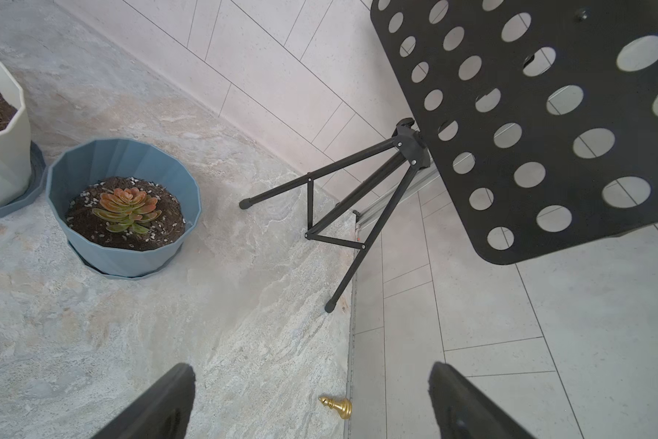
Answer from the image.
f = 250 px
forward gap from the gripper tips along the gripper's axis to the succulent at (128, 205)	0.22 m
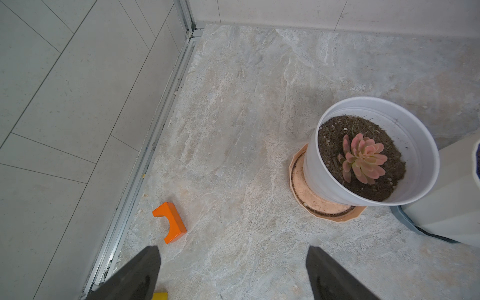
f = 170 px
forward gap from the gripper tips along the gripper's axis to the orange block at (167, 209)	0.16 m
